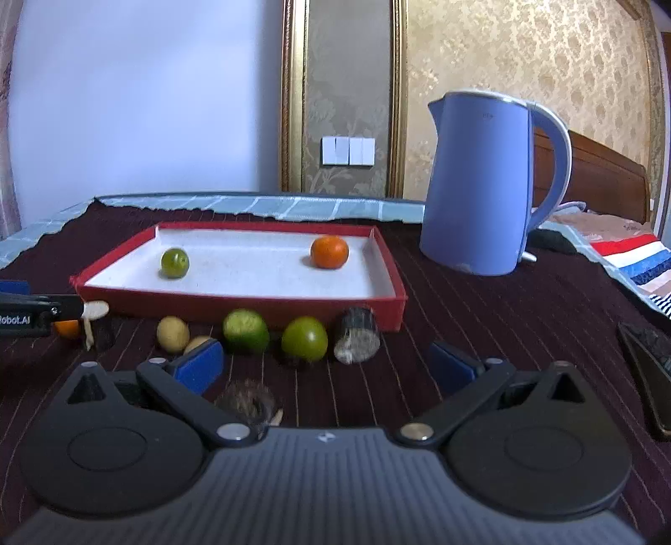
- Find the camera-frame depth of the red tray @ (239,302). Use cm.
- 23.8 cm.
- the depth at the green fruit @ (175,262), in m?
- 0.319 m.
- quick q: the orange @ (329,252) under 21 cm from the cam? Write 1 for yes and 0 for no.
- 0
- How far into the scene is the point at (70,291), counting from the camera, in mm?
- 291 mm.
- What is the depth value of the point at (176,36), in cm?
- 79.5 cm.
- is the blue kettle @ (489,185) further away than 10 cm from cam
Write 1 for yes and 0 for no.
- 1
